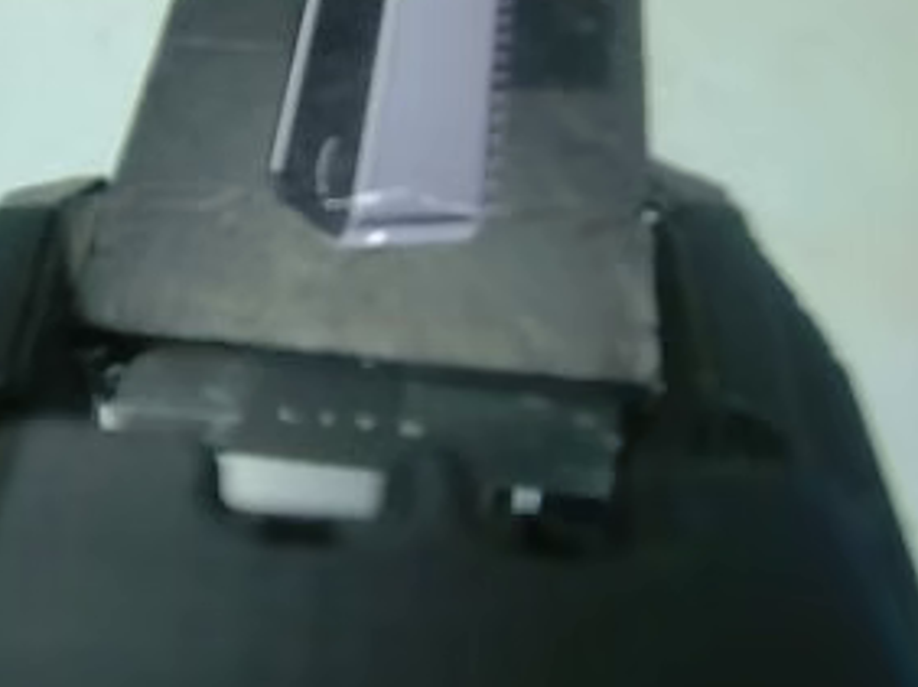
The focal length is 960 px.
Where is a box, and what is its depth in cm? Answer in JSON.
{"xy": [382, 164], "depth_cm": 9.6}
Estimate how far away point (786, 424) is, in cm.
7.4
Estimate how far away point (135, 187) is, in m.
0.096
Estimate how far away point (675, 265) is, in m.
0.090
